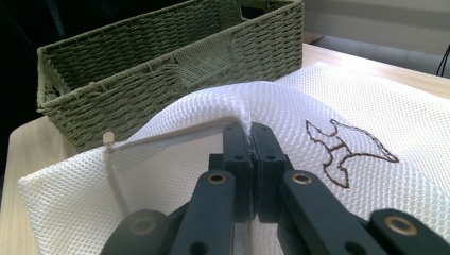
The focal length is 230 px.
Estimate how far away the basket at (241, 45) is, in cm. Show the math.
True size ≈ 37.3 cm
Opposite edges: (38, 107), (302, 22)
Size in pixels = sqrt((302 - 38)^2 + (107 - 22)^2) = 277 px
Depth = focal length * true size / size in pixels = 230 * 37.3 / 277 = 31.0 cm
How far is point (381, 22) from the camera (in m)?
1.301
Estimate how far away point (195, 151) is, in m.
0.153
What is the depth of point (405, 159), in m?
0.238
